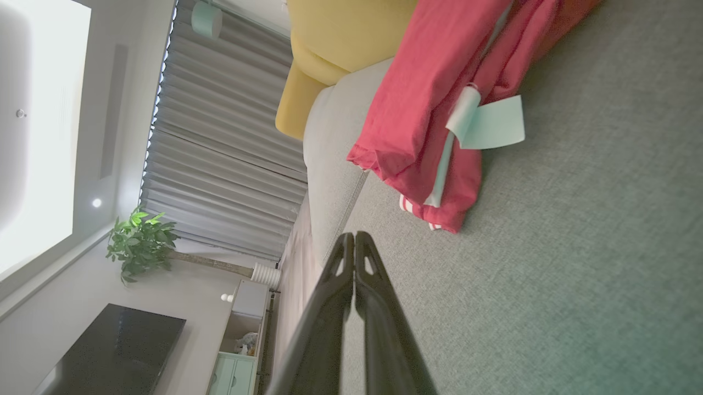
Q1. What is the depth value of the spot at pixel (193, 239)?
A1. 3.89 metres.

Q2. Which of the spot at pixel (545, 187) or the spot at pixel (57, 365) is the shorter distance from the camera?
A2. The spot at pixel (545, 187).

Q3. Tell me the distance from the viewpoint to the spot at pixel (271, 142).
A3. 3.54 metres.

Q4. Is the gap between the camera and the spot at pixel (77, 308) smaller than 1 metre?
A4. No.

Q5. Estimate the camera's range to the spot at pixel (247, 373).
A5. 2.17 metres.

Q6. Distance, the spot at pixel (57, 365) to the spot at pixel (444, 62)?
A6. 3.02 metres.

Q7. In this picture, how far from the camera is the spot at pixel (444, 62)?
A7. 0.15 metres.

